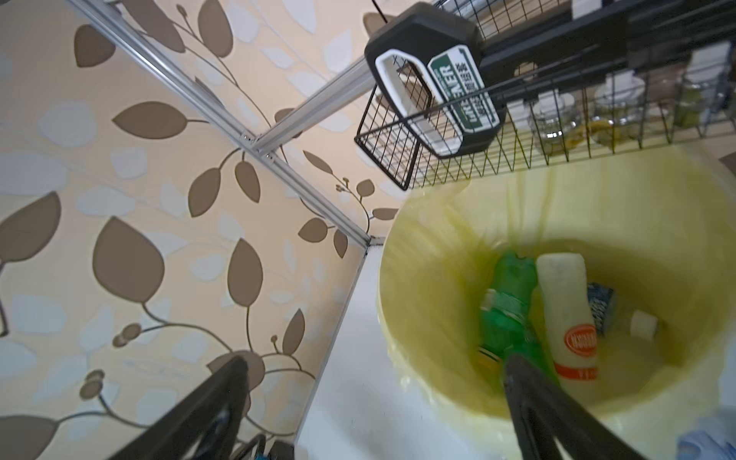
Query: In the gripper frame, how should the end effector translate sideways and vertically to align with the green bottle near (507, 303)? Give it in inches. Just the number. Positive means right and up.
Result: [7.0, -6.0]
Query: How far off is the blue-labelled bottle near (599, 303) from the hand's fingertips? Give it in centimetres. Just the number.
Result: 37.6
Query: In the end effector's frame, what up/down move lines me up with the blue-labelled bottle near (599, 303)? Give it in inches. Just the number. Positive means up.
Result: -5.7
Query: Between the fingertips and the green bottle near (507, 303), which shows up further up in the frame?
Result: the green bottle near (507, 303)
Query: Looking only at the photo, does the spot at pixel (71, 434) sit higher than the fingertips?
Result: no
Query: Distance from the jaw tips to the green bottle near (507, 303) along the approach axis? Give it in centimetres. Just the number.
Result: 20.4
